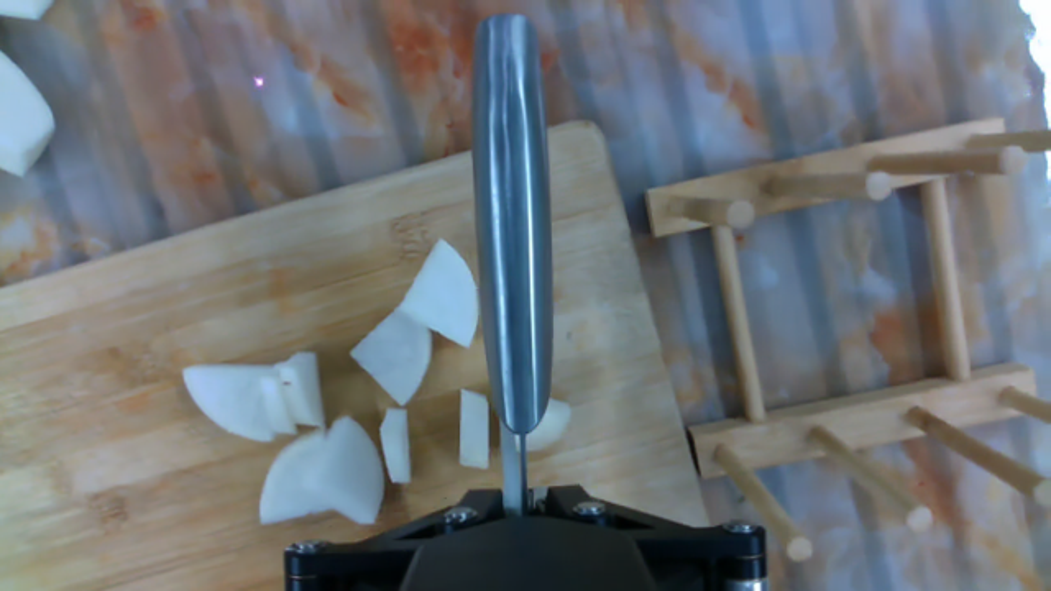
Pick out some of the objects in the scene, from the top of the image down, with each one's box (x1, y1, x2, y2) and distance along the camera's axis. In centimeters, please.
1. white vegetable piece: [0, 53, 54, 177]; 30.8 cm
2. wooden dish rack: [647, 120, 1051, 561]; 33.3 cm
3. wooden cutting board: [0, 123, 706, 589]; 33.0 cm
4. white vegetable piece: [399, 240, 478, 348]; 31.4 cm
5. white vegetable piece: [350, 310, 432, 405]; 31.7 cm
6. white vegetable piece: [274, 351, 325, 427]; 29.7 cm
7. white vegetable piece: [184, 364, 276, 442]; 31.3 cm
8. white vegetable piece: [261, 374, 297, 435]; 30.2 cm
9. white vegetable piece: [460, 389, 489, 470]; 32.1 cm
10. white vegetable piece: [526, 399, 571, 451]; 32.8 cm
11. white vegetable piece: [381, 409, 411, 484]; 30.2 cm
12. white vegetable piece: [304, 417, 384, 524]; 31.8 cm
13. white vegetable piece: [259, 430, 332, 524]; 32.2 cm

